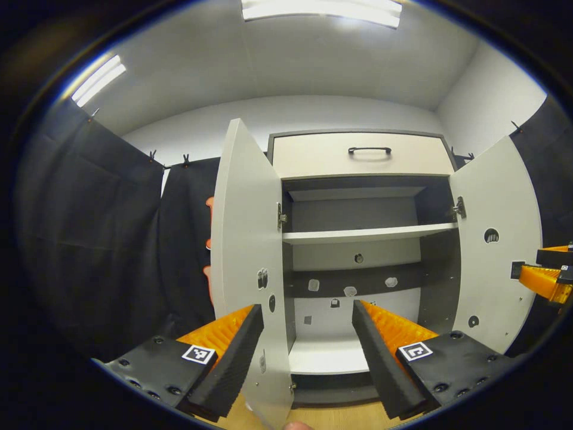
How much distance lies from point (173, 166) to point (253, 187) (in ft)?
2.884

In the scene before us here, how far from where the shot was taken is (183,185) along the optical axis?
85.7cm

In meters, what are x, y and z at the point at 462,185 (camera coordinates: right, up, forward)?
(0.433, 0.087, 0.317)

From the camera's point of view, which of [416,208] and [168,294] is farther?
[168,294]

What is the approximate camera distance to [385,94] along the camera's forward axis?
148.2 centimetres

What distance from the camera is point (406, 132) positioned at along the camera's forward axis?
1.380 feet

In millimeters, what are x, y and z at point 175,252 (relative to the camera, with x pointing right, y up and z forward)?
(-520, -193, 768)

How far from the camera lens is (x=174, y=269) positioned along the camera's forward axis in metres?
0.752

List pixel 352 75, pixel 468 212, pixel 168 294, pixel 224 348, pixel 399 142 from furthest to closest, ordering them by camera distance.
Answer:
1. pixel 352 75
2. pixel 168 294
3. pixel 399 142
4. pixel 468 212
5. pixel 224 348

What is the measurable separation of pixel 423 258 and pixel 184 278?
96.8cm

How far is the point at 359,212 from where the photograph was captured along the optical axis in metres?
0.600

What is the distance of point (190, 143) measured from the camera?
56.20 inches

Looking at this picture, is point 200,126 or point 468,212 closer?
point 468,212

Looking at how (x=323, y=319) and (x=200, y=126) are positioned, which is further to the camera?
(x=200, y=126)

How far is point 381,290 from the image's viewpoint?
51.5 cm

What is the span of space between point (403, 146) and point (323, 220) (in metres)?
0.369

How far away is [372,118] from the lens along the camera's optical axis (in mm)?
1477

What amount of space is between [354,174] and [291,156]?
16.9cm

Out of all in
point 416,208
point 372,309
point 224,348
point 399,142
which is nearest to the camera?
point 224,348

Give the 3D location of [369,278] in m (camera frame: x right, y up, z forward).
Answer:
(0.260, -0.231, 0.535)

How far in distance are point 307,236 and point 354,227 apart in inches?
9.82

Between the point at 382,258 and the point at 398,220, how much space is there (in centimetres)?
15.8

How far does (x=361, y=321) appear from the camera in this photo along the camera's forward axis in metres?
0.112
